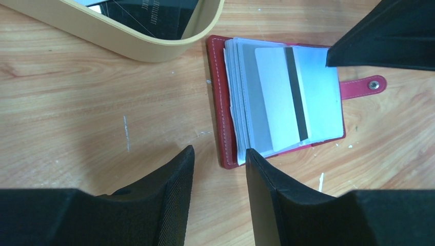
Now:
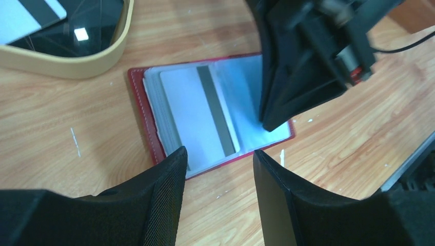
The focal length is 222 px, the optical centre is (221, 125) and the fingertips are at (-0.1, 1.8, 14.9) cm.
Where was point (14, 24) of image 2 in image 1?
out of view
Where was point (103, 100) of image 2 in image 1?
[161, 90]
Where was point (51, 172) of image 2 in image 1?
[96, 164]
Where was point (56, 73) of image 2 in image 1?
[122, 50]
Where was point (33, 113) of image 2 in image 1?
[87, 92]
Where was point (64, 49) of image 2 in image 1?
[139, 24]
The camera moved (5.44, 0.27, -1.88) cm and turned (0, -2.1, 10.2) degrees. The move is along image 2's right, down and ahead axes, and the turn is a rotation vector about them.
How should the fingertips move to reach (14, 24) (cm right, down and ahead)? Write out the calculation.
Match in image 1: out of view, so can't triangulate
Estimated depth ≈ 13.8 cm
Right of the camera = (x - centre x) * depth / focal length = (14 - 221) * 13.8 / 222 = -12.9 cm
Down from the camera = (y - centre y) * depth / focal length = (24 - 125) * 13.8 / 222 = -6.3 cm
From the fingertips = (right, down, depth) - fingertips = (-12.9, -6.3, 13.8) - (-0.1, 1.8, 14.9) = (-12.8, -8.1, -1.1) cm
Would closing now pinch that exact spot? no
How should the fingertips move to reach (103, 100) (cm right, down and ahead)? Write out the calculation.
Match in image 1: (161, 90)
Lens distortion: small
Without the rotation = (161, 90) rotated by (0, 2.1, -10.2) degrees = (164, 101)
Disparity in x = 164 - 103 = 61 px
Pixels from centre = 164 - 221 = -57 px
Depth = (focal length * move right - pixels from centre * move ahead) / disparity = (222 * 5.44 - (-57) * (-1.88)) / 61 = (1207.68 - 107.16) / 61 = 1100.52 / 61 = 18.0 cm
Right of the camera = (x - centre x) * depth / focal length = (103 - 221) * 18.0 / 222 = -9.6 cm
Down from the camera = (y - centre y) * depth / focal length = (100 - 125) * 18.0 / 222 = -2.0 cm
From the fingertips = (right, down, depth) - fingertips = (-9.6, -2.0, 18.0) - (-0.1, 1.8, 14.9) = (-9.5, -3.8, 3.1) cm
Would closing now pinch that exact spot? no
